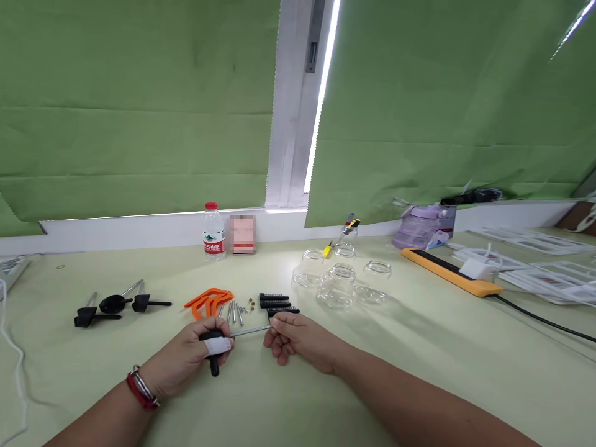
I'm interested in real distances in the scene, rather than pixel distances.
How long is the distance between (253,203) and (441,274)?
1.897 feet

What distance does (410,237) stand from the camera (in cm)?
78.1

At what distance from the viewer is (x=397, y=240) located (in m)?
0.803

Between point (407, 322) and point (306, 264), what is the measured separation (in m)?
0.252

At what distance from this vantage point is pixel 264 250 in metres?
0.663

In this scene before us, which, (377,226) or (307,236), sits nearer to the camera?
(307,236)

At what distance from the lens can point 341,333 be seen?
388mm

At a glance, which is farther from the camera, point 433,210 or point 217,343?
point 433,210

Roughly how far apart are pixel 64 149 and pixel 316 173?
0.676 metres

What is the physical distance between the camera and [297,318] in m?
0.326

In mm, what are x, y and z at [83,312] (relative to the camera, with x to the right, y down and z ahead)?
(-381, 216, 276)

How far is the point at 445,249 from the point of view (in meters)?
0.823

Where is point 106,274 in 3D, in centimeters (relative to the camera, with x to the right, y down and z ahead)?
(-50.8, 18.4, 42.7)

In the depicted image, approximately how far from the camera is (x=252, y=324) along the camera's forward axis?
0.363 m

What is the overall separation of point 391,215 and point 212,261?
68.7cm

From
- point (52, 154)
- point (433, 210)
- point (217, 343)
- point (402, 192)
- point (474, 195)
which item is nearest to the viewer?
point (217, 343)

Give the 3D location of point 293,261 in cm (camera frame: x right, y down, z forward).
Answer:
(-1.7, 14.8, 60.4)

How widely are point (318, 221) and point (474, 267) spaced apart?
1.307 feet

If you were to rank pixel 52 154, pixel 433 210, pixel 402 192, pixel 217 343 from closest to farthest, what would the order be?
pixel 217 343, pixel 52 154, pixel 433 210, pixel 402 192

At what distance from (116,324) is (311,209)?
63.0 cm

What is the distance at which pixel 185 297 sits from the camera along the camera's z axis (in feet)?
1.296

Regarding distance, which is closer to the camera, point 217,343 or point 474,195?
point 217,343

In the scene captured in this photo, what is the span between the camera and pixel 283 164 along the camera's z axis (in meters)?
0.663
